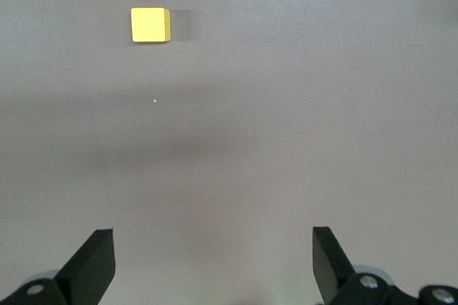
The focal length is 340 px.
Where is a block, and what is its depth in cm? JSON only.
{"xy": [151, 27], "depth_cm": 49.1}
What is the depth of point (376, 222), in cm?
62.5
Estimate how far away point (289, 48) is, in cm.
55.6
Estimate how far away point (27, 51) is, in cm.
56.3
